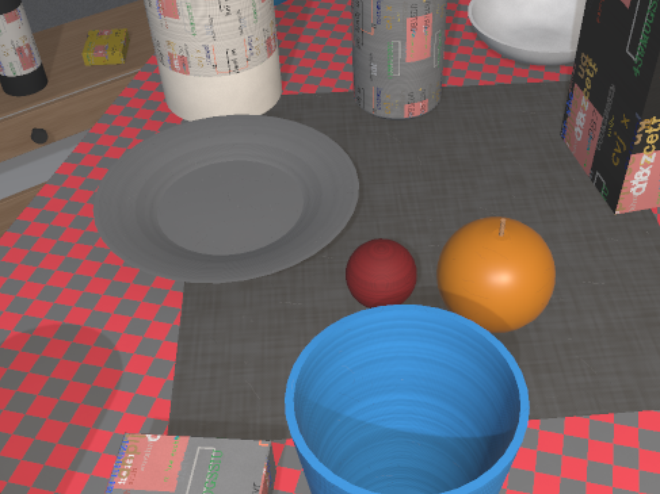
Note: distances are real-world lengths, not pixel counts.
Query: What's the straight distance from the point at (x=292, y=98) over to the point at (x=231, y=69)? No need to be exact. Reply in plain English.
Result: The distance from the point at (x=292, y=98) to the point at (x=231, y=69) is 7cm.
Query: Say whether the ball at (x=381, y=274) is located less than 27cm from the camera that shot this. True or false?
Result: False.
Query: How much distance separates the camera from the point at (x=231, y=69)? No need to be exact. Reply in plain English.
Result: The range from the camera to the point at (x=231, y=69) is 56cm.
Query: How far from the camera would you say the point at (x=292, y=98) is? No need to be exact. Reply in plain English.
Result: From the viewpoint of this photo, the point at (x=292, y=98) is 61cm away.
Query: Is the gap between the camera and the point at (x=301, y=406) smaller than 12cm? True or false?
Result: False.
